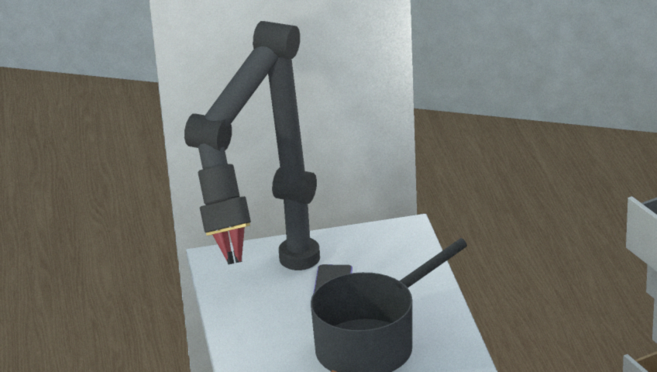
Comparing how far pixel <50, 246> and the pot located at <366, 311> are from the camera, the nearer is the pot located at <366, 311>.
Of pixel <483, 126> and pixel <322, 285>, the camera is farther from pixel <483, 126>.
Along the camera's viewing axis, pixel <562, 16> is 6.1 metres out.
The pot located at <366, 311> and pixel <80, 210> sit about 2.4 metres from each other.
